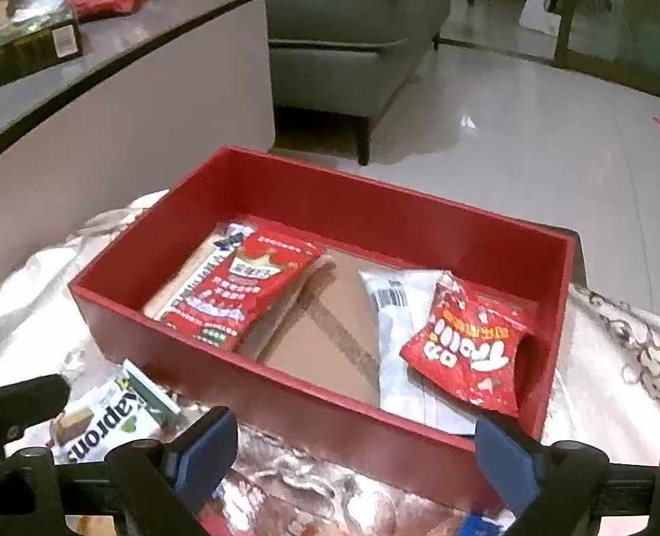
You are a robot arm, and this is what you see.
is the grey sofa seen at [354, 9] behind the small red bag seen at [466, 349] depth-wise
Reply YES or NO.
YES

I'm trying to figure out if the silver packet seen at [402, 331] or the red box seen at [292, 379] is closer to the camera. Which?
The red box

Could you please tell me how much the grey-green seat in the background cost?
I'm afraid the photo can't show what the seat cost.

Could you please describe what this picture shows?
A robot's or hand-held gripper is in front of an open red box holding several snack packets, set on a patterned, shiny cloth, with more packets nearby and a grey-green seat on a tiled floor behind.

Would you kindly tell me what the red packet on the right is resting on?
A white packet

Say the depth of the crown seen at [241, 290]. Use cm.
33.4 centimeters

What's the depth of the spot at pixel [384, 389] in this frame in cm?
29.6 centimeters

